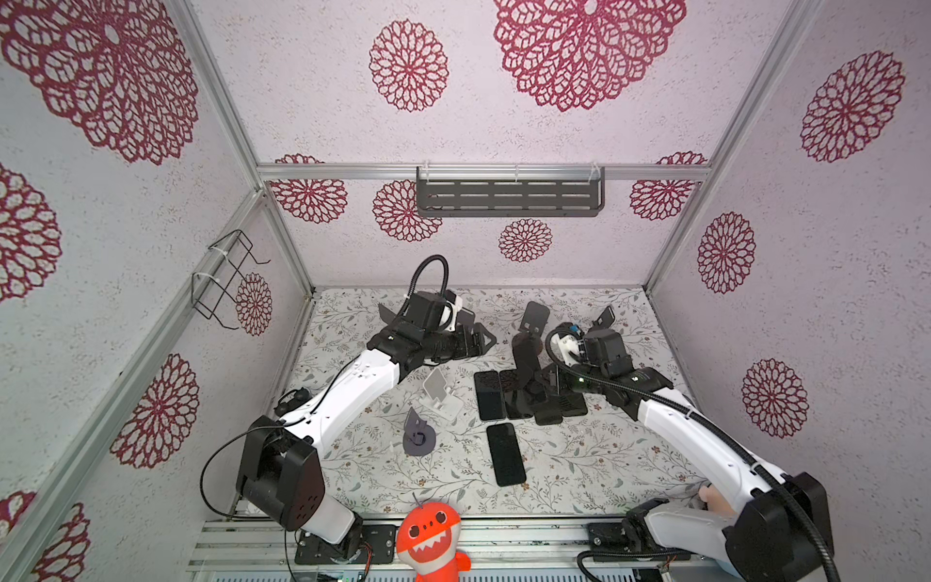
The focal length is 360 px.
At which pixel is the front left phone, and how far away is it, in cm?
(490, 401), 95.8 cm
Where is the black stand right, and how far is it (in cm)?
(607, 316), 103.5 cm
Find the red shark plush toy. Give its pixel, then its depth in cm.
(428, 529), 69.7 cm
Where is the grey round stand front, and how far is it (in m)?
(419, 437), 0.849 m
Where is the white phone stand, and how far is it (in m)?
(441, 398), 0.931 m
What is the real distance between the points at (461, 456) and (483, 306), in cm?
49.7
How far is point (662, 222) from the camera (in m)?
1.095
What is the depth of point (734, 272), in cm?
91.0
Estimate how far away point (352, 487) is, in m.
0.829
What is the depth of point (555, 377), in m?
0.714
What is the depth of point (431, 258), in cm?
66.0
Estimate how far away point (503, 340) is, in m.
1.107
